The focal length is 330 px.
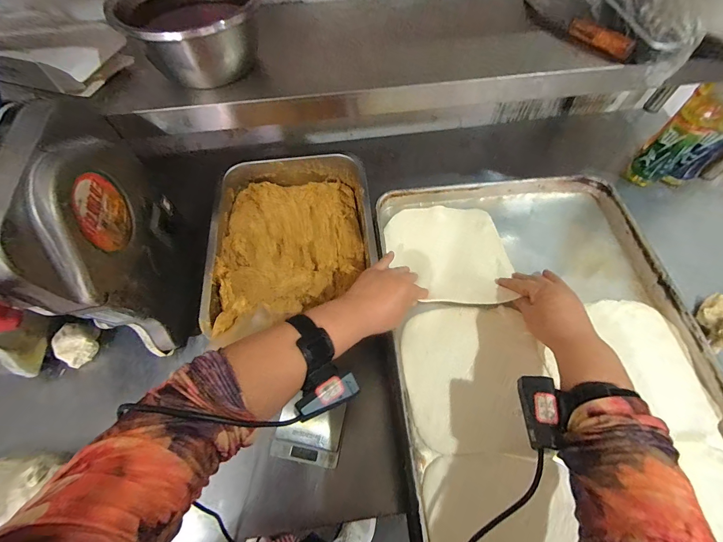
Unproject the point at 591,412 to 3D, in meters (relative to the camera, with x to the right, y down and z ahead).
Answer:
(0.210, 0.129, 0.303)

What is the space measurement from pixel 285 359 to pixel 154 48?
1.505 ft

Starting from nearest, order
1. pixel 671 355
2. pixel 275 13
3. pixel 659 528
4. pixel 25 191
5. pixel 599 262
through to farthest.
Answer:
pixel 659 528
pixel 25 191
pixel 671 355
pixel 599 262
pixel 275 13

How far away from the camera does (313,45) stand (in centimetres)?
52.9

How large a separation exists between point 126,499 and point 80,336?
0.480m

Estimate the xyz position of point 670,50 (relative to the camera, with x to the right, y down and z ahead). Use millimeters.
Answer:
(422, -301, 453)

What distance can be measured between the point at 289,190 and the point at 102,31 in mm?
343

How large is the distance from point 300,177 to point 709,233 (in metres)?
0.896

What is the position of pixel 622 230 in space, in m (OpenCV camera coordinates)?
(0.416, -0.065, 0.529)

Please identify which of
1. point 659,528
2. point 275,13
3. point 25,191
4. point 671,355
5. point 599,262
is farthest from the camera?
point 275,13

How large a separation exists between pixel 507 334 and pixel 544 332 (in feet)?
0.240

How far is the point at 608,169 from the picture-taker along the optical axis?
871 millimetres

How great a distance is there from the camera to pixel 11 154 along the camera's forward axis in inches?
12.79

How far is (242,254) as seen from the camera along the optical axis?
22.00 inches

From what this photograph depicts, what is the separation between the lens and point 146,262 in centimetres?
45.9

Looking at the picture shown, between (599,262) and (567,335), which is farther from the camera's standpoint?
(599,262)

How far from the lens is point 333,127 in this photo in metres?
0.861

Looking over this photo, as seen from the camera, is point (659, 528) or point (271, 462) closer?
point (659, 528)

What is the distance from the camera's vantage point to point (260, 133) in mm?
860

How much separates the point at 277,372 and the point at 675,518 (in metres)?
0.328

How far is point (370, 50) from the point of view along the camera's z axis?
21.43 inches

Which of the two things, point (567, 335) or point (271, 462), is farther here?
point (271, 462)

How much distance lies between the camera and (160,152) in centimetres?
81.1
